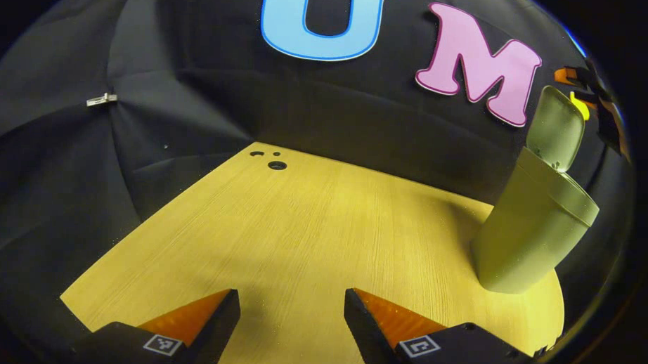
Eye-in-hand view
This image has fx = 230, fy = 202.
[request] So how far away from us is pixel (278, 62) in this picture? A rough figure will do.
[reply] The camera is 20 in from pixel (278, 62).
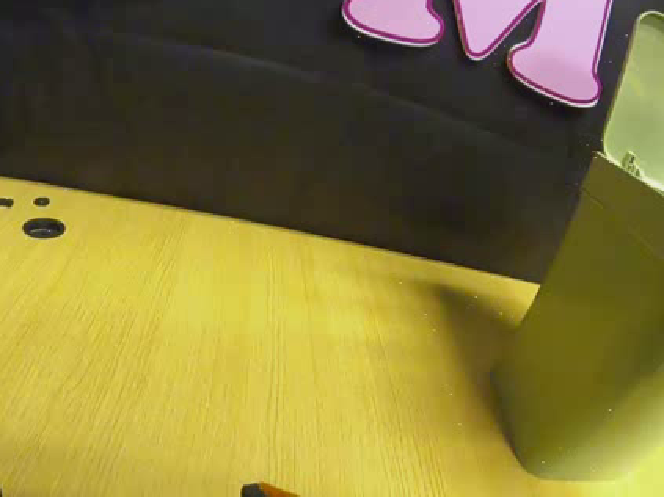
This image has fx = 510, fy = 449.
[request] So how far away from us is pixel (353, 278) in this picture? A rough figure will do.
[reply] The camera is 27 in from pixel (353, 278).
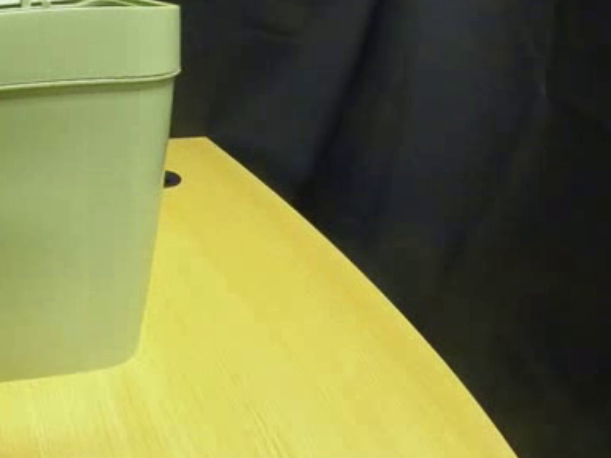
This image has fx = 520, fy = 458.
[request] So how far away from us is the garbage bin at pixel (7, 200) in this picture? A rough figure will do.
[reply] The camera is 9 in from the garbage bin at pixel (7, 200).
